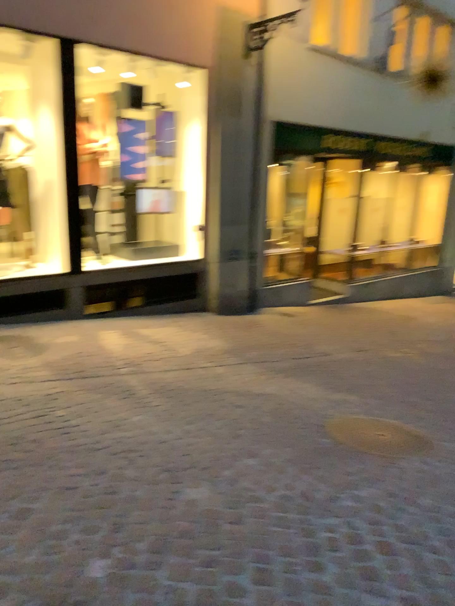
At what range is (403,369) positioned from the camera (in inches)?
194

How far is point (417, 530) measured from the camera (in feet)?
7.25

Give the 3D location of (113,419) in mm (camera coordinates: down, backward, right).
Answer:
(770, -3152, -708)

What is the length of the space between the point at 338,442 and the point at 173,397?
122cm

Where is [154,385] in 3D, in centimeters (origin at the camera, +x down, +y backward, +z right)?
(69, -387, -56)

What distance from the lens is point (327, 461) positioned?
2826 millimetres

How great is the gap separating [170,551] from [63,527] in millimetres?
447

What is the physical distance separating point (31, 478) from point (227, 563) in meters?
1.05

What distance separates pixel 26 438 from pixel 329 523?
166cm

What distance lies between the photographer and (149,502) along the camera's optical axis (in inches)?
88.5

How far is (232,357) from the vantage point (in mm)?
4926

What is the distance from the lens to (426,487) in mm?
2609

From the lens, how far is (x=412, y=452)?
3066 mm

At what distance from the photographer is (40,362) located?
13.6ft

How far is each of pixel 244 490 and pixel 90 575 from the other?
2.88ft

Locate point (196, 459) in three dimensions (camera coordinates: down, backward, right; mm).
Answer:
(876, -2699, -160)

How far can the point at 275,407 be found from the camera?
3.67 m
